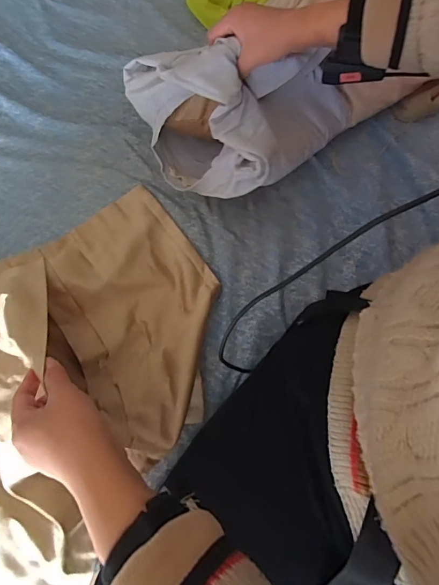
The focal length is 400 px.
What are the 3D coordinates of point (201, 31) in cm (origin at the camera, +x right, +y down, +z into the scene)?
(-3.6, -52.7, 70.8)

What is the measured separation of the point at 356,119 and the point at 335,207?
5.78 inches

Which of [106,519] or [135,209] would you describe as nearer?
[106,519]

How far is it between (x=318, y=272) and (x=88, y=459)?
0.406 meters

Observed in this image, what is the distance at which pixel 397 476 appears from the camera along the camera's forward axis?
275mm

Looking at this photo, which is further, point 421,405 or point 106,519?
point 106,519

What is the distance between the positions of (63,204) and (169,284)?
0.710 ft

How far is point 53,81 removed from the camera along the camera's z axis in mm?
652

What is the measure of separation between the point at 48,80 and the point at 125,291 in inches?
16.90

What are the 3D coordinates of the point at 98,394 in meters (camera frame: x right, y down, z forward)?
(-0.157, 0.122, 0.542)

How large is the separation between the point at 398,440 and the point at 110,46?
767 mm

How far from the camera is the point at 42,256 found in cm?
57.5

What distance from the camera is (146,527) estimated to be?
292mm

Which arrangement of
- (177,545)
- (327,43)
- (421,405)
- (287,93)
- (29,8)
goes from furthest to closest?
(29,8) > (287,93) > (327,43) > (177,545) > (421,405)

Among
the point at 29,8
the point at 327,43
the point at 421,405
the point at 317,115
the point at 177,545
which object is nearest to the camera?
the point at 421,405

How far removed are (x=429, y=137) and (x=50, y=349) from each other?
69.1cm

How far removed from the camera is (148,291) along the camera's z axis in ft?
1.937

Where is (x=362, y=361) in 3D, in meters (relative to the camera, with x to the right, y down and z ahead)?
(0.115, 0.050, 0.350)

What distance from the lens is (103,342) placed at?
0.554 metres

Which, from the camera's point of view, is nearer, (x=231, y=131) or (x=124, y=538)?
(x=124, y=538)

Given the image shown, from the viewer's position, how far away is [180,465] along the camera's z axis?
50.5cm

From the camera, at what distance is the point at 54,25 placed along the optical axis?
2.213ft

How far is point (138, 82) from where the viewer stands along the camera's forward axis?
50.4 centimetres
